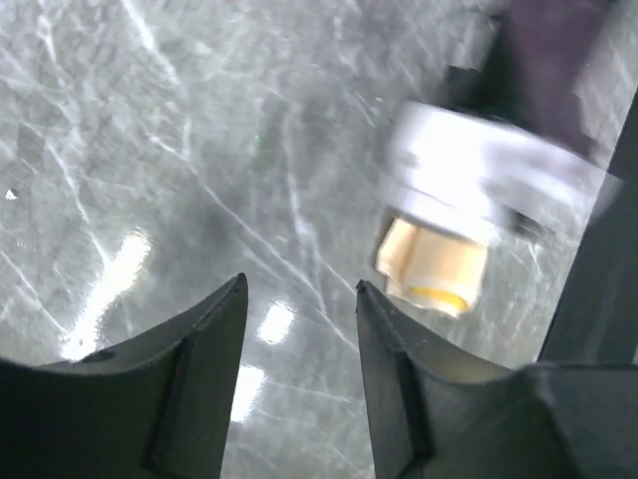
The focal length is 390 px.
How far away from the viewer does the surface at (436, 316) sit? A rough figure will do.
Along the camera's viewing axis, the surface at (436, 316) is 33 centimetres out.
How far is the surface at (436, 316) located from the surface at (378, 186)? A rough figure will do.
The straight-line distance between the surface at (436, 316) and the surface at (378, 186) is 12 centimetres.
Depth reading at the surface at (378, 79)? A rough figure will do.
The surface at (378, 79) appears at a camera distance of 31 centimetres.
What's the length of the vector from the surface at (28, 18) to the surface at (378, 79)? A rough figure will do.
Between the surface at (28, 18) and the surface at (378, 79), the distance is 23 centimetres.
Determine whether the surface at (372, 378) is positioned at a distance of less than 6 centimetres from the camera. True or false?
false
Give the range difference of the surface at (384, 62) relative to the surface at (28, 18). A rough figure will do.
Behind the surface at (28, 18), at a greater camera distance, sits the surface at (384, 62), by 8 centimetres.
